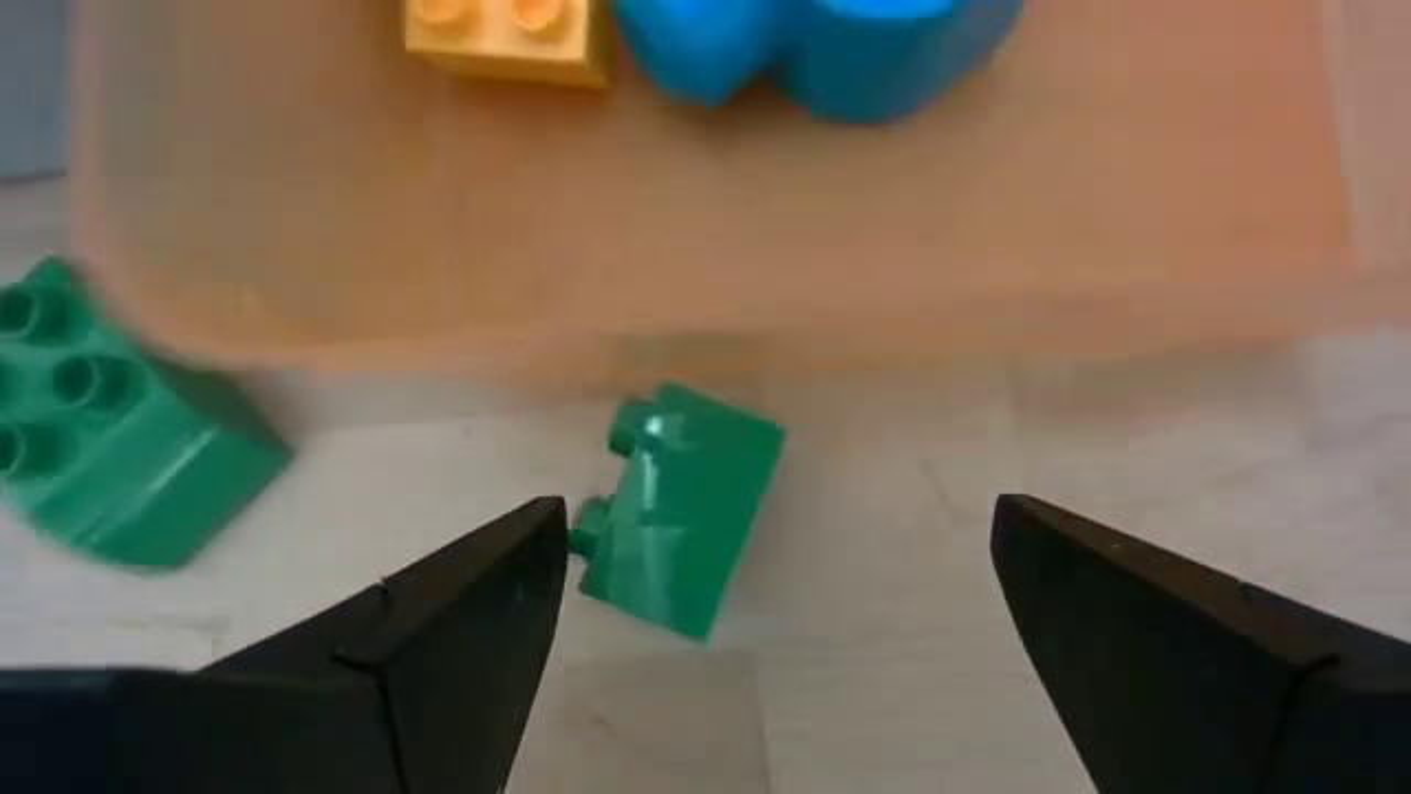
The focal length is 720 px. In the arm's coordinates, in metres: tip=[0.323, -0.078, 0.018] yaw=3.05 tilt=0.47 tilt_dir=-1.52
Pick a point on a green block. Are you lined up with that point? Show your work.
Green block: pixel (144, 451)
Spot straight below the gripper: (774, 516)
Error right in the picture: about -0.109 m
Error up in the picture: about 0.011 m
Picture right, in the arm's axes = (cos(yaw), sin(yaw)) = (cos(3.05), sin(3.05)) = (-0.996, 0.091)
Picture up, in the arm's axes = (-sin(yaw), cos(yaw)) = (-0.091, -0.996)
Move = error right * picture right + error up * picture up = -0.109 * (-0.996, 0.091) + 0.011 * (-0.091, -0.996) = (0.108, -0.021) m
Target = tip + move = (0.323, -0.078) + (0.108, -0.021) = (0.431, -0.099) m
Distance to move = sqrt(0.108^2 + (-0.021)^2) = 0.110 m
Lined up (within 0.02 m)? 0.110 >= 0.02, so no
